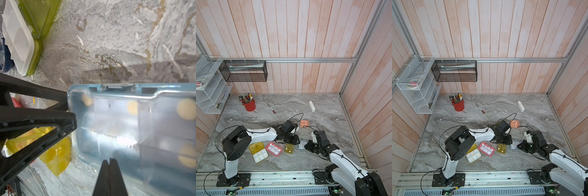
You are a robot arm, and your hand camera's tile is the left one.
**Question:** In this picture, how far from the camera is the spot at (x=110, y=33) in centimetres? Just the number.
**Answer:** 11.1

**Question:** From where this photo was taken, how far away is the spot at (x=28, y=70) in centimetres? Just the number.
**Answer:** 20.7

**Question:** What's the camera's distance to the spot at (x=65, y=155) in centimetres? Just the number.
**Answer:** 18.4

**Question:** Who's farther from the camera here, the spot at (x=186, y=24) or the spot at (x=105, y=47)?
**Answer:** spot at (x=105, y=47)

